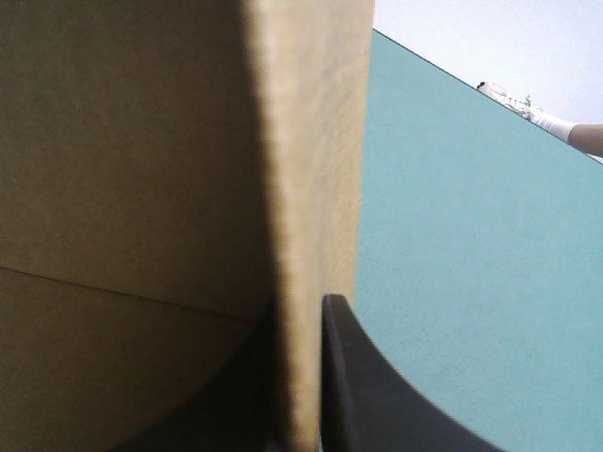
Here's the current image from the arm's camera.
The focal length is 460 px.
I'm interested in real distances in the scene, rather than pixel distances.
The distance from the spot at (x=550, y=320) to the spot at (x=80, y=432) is 0.438 meters.
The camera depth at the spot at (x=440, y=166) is 0.493 meters.
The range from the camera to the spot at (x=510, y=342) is 0.445 meters.
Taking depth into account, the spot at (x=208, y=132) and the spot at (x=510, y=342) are 0.392 meters apart.
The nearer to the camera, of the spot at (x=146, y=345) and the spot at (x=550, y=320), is the spot at (x=146, y=345).
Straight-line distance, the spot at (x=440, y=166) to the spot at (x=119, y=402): 0.400 meters.
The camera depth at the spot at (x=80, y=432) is 0.172 meters.
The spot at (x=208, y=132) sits 0.172 meters from the camera.
